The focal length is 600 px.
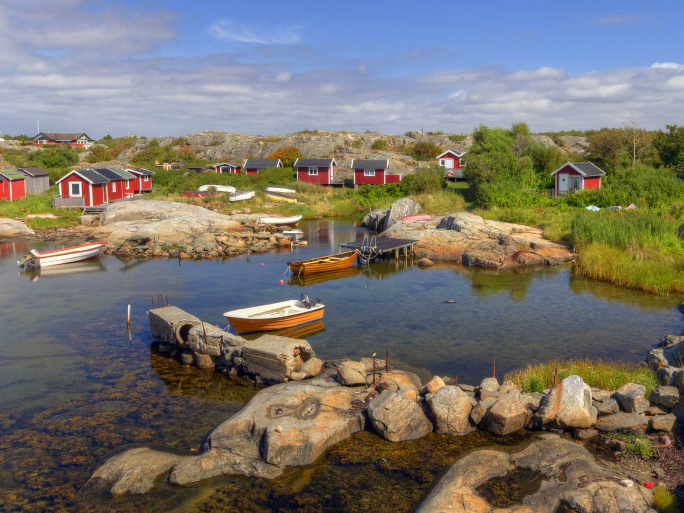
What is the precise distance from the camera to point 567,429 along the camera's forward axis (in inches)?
552

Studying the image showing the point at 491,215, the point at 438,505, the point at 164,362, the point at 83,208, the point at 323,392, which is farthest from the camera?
the point at 83,208

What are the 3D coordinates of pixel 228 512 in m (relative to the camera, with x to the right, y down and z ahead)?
(-2.17, 4.91, 11.61)

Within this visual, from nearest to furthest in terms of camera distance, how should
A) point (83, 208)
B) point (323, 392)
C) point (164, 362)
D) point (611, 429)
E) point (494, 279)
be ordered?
1. point (611, 429)
2. point (323, 392)
3. point (164, 362)
4. point (494, 279)
5. point (83, 208)

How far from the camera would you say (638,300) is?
91.5 ft

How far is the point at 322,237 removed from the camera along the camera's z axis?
169 feet

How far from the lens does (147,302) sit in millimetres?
28843

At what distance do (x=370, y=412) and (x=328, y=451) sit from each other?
1.44 meters

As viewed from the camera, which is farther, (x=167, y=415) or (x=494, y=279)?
(x=494, y=279)

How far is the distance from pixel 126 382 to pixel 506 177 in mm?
50089

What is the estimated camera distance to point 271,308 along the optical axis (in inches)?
960

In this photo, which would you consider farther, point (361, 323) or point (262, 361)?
point (361, 323)

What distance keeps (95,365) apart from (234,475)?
976cm

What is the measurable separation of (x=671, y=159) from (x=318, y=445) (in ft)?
205

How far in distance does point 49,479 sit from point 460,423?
924 centimetres

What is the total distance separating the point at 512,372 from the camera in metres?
18.5

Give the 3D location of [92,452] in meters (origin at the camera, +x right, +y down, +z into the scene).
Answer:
(-5.84, 4.60, 14.35)

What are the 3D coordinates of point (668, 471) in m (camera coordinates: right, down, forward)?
(6.56, 4.32, 11.81)

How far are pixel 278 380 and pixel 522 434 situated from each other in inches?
293

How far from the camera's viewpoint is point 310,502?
11951 mm

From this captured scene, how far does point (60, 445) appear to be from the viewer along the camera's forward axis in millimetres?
14766

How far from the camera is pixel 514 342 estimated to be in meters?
22.0

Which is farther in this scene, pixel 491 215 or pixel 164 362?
pixel 491 215
